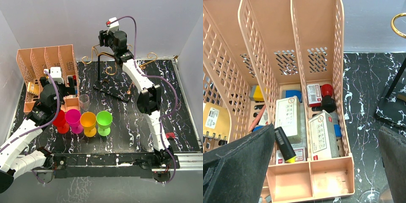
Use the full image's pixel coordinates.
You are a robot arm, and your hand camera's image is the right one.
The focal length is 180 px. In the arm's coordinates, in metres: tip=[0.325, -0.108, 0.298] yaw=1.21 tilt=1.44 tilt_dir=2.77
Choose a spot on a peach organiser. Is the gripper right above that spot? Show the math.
Peach organiser: pixel (322, 177)
Going straight down, the gripper lands at: (324, 185)
Offset right in the picture ≈ -0.004 m
Offset up in the picture ≈ 0.018 m
Picture right, in the arm's axes = (cos(yaw), sin(yaw)) = (cos(1.21), sin(1.21)) = (0.353, 0.936)
Picture up, in the arm's axes = (-sin(yaw), cos(yaw)) = (-0.936, 0.353)
Move = offset right × picture right + offset up × picture up = -0.004 × (0.353, 0.936) + 0.018 × (-0.936, 0.353) = (-0.018, 0.003) m
New position = tip + move = (0.325, -0.108) + (-0.018, 0.003) = (0.307, -0.105) m
Length of the move = √((-0.018)² + 0.003²) = 0.018 m
Lined up (within 0.02 m)? 0.018 < 0.02, so yes
